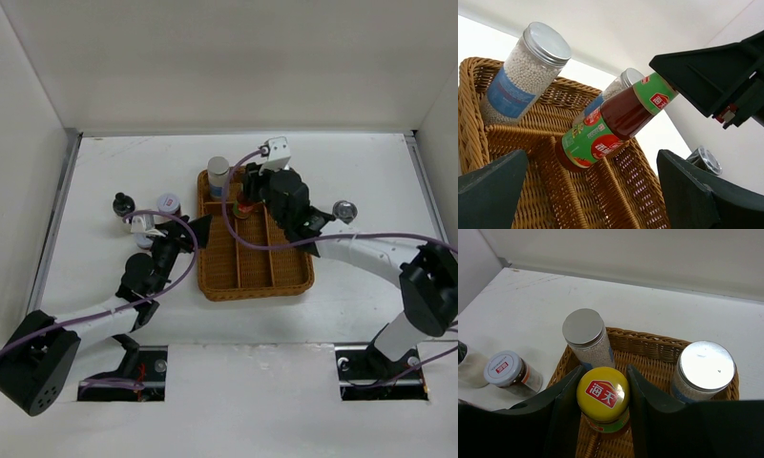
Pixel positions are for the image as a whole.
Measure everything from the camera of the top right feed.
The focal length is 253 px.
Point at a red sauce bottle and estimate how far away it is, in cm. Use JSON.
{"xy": [616, 123], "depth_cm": 25.5}
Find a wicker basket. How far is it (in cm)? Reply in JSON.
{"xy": [471, 111], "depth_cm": 27.5}
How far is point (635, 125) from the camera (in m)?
0.257
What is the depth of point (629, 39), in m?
0.732
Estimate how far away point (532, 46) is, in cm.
26.4
